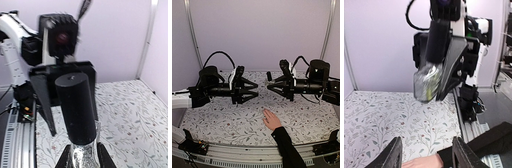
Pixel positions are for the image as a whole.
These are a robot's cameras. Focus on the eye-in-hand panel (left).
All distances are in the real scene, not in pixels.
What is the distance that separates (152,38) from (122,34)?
226 millimetres

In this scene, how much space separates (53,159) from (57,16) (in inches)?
16.91

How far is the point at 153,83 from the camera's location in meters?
0.773

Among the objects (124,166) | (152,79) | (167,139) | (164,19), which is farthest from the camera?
(152,79)

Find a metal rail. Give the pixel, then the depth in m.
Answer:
[19, 141], 0.417 m

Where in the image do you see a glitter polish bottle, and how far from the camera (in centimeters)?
[83, 158], 6.4 centimeters

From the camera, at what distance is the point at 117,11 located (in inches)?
24.69

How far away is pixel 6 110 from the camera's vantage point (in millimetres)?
539

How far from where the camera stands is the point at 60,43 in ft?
0.457

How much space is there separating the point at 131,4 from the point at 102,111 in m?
0.630

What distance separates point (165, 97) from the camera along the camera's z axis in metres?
0.673

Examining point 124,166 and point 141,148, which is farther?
point 141,148

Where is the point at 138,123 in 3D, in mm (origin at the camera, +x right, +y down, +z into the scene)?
(254, 183, 538)

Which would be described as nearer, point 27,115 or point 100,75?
point 27,115

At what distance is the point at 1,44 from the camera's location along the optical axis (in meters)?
0.389

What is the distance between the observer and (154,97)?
0.710m

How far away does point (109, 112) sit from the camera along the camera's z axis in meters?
0.594

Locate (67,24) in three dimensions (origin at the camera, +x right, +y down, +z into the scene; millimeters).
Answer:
(-17, -62, 122)

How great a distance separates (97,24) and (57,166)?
701mm
